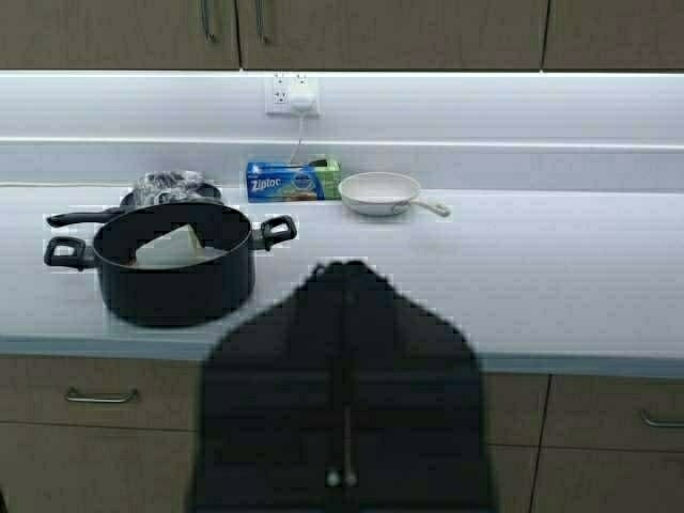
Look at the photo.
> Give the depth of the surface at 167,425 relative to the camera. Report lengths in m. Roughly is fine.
Looks like 1.00 m.
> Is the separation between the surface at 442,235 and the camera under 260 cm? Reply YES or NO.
YES.
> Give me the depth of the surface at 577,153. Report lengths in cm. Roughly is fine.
It's about 134 cm away.
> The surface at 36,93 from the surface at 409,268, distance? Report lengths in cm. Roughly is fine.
Somewhere around 83 cm.
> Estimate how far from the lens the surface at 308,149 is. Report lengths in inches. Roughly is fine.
Estimated at 53 in.
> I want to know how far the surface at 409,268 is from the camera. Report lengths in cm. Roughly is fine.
108 cm, roughly.
